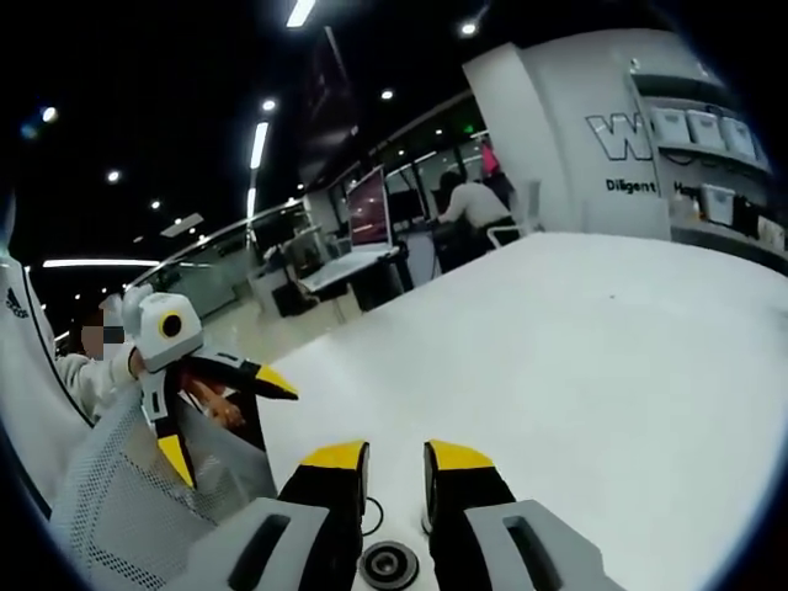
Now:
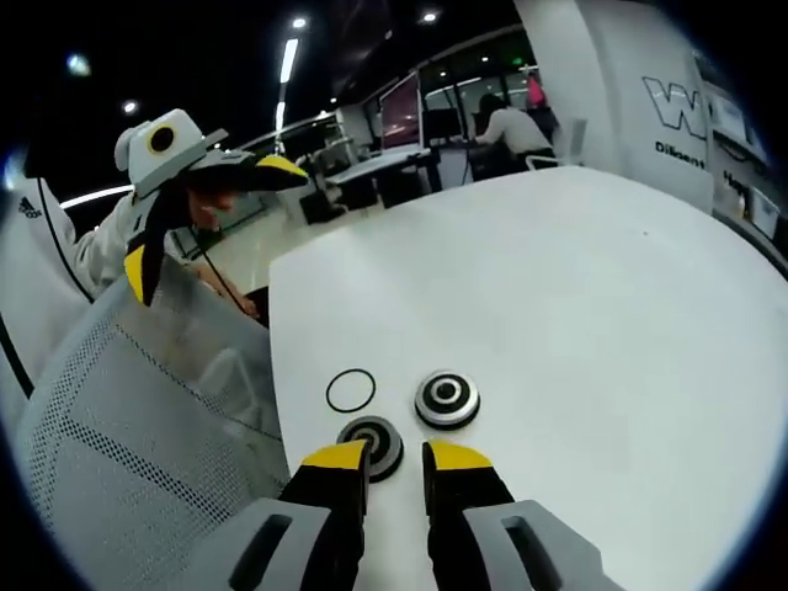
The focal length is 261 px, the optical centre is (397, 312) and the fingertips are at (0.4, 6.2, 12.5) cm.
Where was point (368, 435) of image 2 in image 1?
[388, 558]
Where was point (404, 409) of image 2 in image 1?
[413, 530]
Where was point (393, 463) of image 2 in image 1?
[410, 579]
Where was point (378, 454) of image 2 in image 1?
[396, 575]
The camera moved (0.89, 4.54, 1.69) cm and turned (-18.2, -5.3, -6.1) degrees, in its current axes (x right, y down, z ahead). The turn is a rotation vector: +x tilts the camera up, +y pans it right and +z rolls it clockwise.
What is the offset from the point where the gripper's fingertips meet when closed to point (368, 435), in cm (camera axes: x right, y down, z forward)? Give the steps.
Same point in image 1: (388, 558)
Lens distortion: too large to triangulate
Estimated depth: about 14.9 cm
Right of the camera: about -1.8 cm
Down from the camera: about 7.6 cm
From the fingertips = (right, down, depth) - fingertips = (-1.8, 7.6, 14.9) - (0.4, 6.2, 12.5) = (-2.2, 1.4, 2.4) cm
Between the fingers? no
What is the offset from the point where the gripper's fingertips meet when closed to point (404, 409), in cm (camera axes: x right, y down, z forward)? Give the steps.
Same point in image 1: (413, 530)
Lens distortion: too large to triangulate
Estimated depth: about 18.1 cm
Right of the camera: about 0.5 cm
Down from the camera: about 7.1 cm
From the fingertips = (right, down, depth) - fingertips = (0.5, 7.1, 18.1) - (0.4, 6.2, 12.5) = (0.1, 0.9, 5.6) cm
Between the fingers? no
